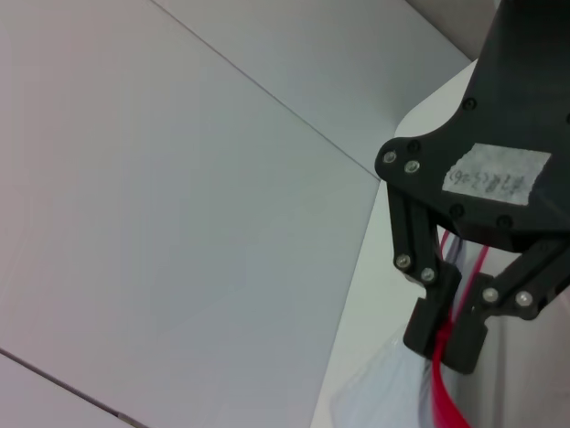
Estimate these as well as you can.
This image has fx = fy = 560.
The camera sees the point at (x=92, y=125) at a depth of 52.4 centimeters.
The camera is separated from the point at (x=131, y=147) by 53.9 centimeters.
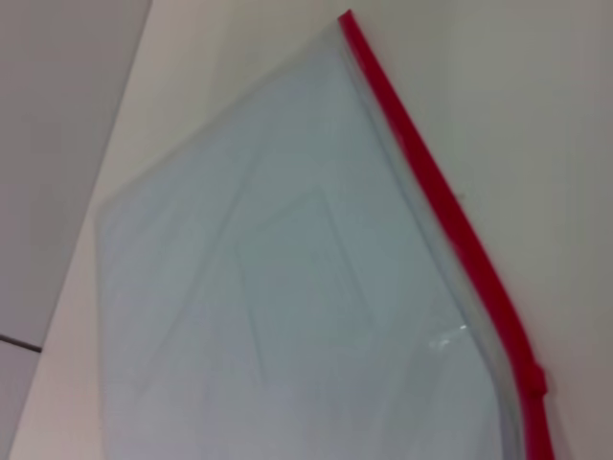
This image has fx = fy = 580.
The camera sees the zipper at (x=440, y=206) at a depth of 25.5 centimeters.
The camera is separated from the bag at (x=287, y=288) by 29.6 centimeters.
